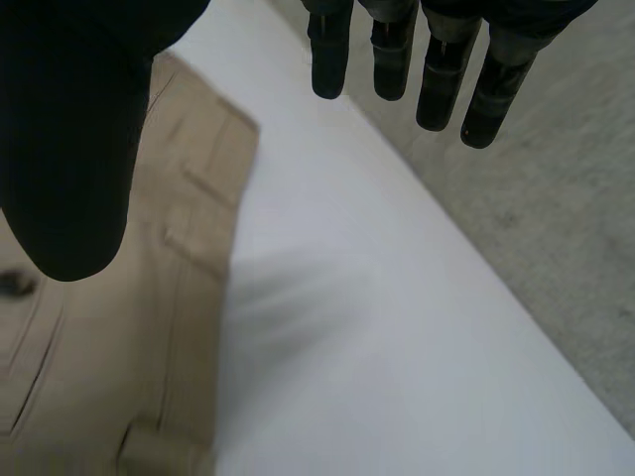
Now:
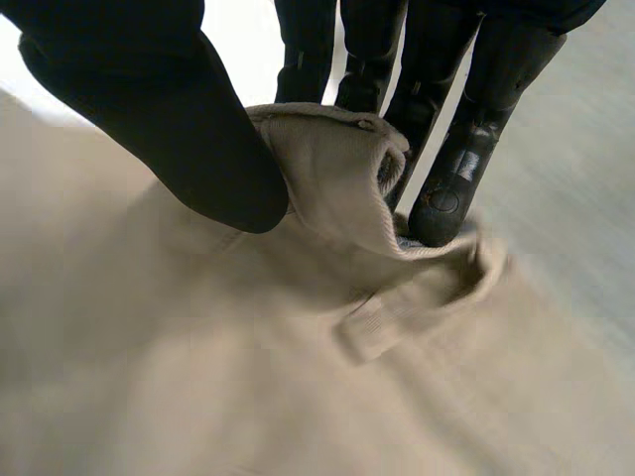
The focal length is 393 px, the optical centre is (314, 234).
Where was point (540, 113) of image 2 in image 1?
out of view
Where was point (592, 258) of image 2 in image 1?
[556, 75]
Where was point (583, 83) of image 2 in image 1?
out of view
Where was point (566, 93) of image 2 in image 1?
out of view
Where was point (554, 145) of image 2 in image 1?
out of view
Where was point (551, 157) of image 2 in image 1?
out of view
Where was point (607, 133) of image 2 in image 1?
out of view
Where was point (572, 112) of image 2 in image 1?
out of view
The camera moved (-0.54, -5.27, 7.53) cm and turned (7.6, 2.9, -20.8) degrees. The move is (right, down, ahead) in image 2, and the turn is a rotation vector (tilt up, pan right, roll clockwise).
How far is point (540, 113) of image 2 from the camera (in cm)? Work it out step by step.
Match in image 1: out of view, so can't triangulate
Depth ≈ 58.9 cm
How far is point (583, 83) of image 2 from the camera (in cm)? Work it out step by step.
Match in image 1: out of view, so can't triangulate
Depth ≈ 56.3 cm
